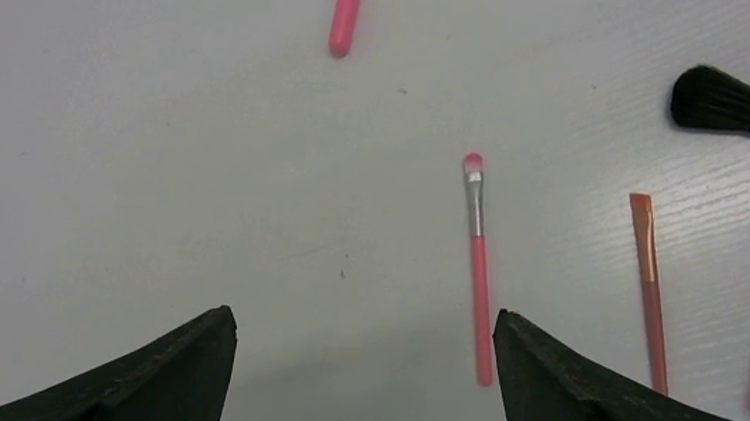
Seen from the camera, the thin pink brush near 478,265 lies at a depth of 10 inches.
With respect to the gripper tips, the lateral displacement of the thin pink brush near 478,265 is 2 inches to the right.
